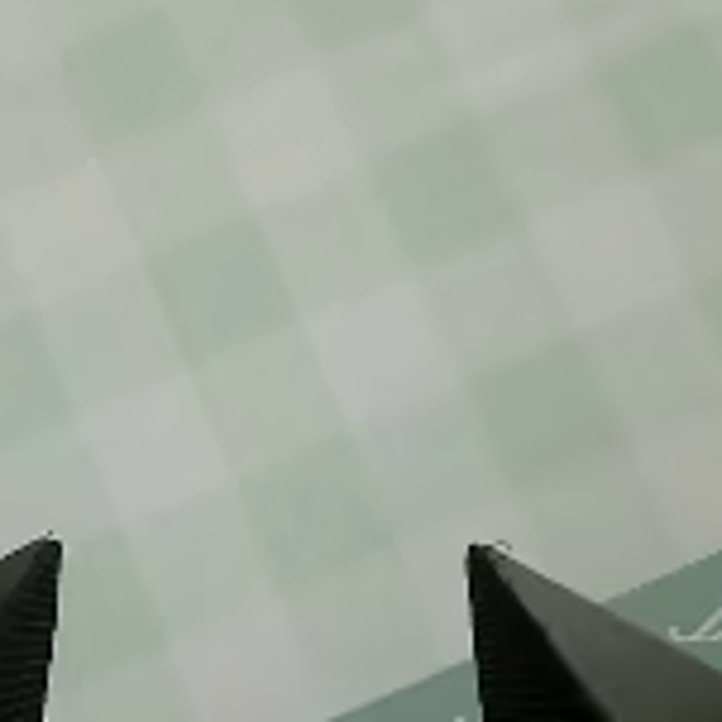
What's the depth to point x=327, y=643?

The camera is 35.2 cm from point x=327, y=643.

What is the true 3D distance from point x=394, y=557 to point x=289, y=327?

8.0 cm or so.

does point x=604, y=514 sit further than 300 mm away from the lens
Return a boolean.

true

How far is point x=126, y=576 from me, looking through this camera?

The depth is 35.4 cm.

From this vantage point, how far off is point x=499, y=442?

It's 36.3 cm away.

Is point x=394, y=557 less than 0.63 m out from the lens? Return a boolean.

true

